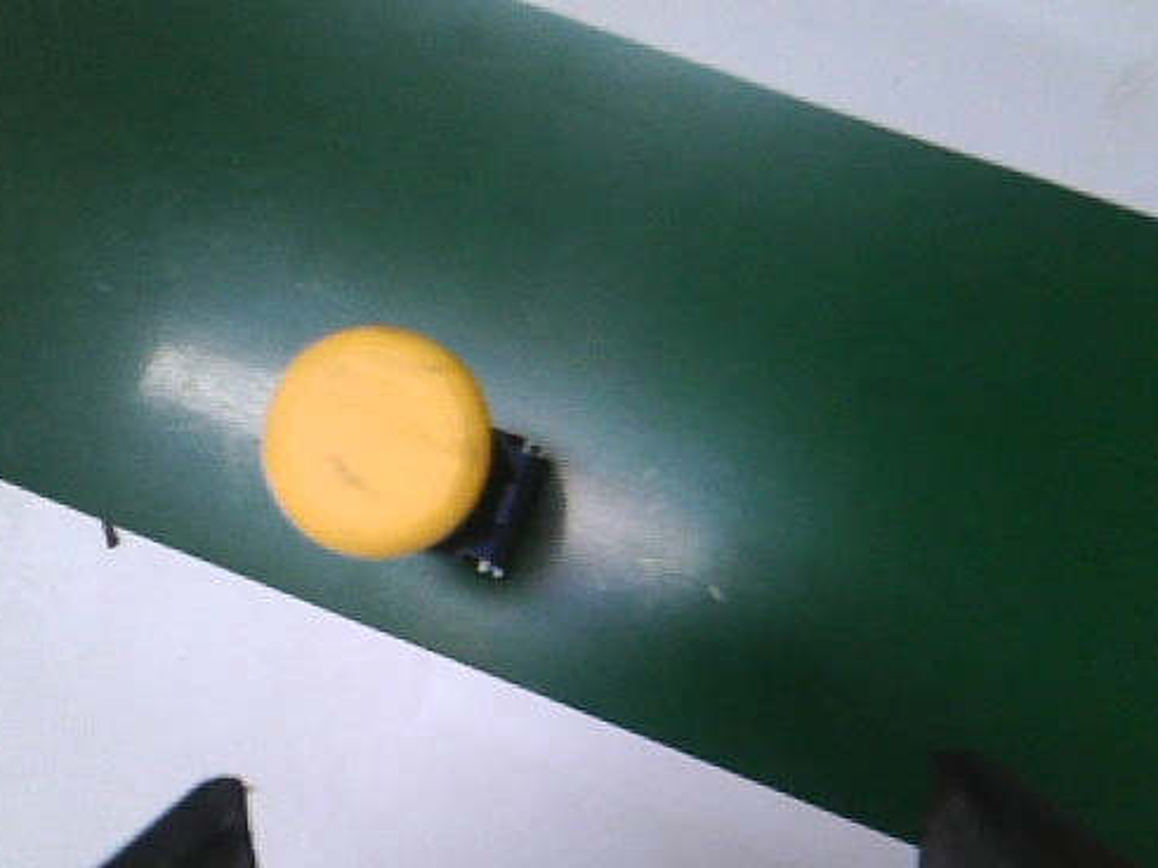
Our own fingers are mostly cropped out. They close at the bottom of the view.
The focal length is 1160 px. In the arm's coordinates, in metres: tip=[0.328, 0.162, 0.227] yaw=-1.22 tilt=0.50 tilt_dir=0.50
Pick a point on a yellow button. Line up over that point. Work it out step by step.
Yellow button: pixel (380, 430)
Spot straight below the gripper: (666, 750)
Error right in the picture ≈ -0.040 m
Error up in the picture ≈ 0.058 m
Picture right, in the arm's axes = (cos(yaw), sin(yaw)) = (cos(-1.22), sin(-1.22)) = (0.344, -0.939)
Picture up, in the arm's axes = (-sin(yaw), cos(yaw)) = (0.939, 0.344)
Move = error right × picture right + error up × picture up = -0.040 × (0.344, -0.939) + 0.058 × (0.939, 0.344) = (0.041, 0.058) m
Goal = tip + move = (0.328, 0.162) + (0.041, 0.058) = (0.369, 0.220) m
Length of the move = √(0.041² + 0.058²) = 0.071 m
Lined up to begin with (within 0.02 m)? 0.071 ≥ 0.02, so no
